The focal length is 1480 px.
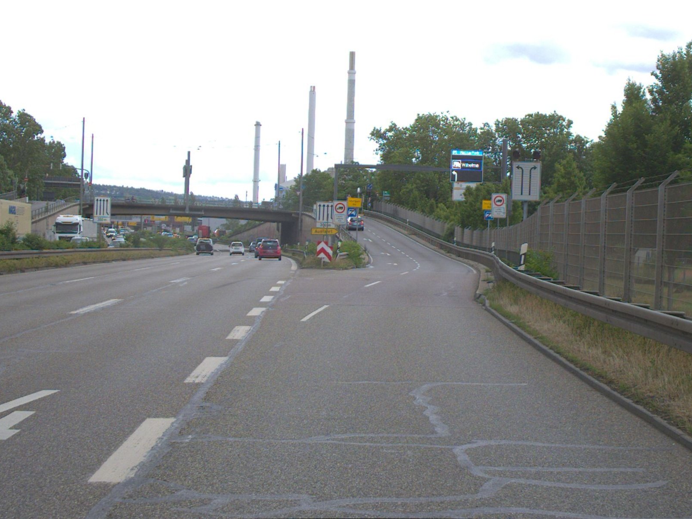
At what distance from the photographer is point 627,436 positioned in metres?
11.1

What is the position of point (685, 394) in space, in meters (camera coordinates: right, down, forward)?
(2.92, 1.15, 12.75)

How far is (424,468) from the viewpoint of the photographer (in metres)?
9.37

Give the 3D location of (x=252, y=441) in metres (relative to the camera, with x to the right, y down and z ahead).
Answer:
(-0.67, 1.30, 10.63)

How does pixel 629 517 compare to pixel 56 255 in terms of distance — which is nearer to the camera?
pixel 629 517

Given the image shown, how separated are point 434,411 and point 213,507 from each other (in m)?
4.67

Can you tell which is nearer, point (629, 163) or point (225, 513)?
point (225, 513)

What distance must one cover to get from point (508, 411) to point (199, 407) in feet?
8.59

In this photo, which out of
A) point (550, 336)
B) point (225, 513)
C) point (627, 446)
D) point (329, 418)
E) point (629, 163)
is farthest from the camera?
point (629, 163)

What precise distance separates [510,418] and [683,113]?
916 inches

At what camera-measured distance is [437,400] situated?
1343 centimetres

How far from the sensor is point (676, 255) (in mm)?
19321

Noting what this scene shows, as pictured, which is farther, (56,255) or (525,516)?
(56,255)

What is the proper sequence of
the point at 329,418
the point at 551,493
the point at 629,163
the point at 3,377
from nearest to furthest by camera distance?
the point at 551,493
the point at 329,418
the point at 3,377
the point at 629,163

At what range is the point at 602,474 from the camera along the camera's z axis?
9264 millimetres

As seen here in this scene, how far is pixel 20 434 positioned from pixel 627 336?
9140mm

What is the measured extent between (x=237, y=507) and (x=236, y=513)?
9cm

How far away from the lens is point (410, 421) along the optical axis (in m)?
11.8

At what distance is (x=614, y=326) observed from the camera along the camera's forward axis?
60.9ft

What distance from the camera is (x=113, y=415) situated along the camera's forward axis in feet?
39.4

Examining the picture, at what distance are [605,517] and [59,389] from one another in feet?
24.2

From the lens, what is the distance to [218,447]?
10.3 meters

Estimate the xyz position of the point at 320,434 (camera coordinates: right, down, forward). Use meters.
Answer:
(-0.19, 1.28, 10.96)
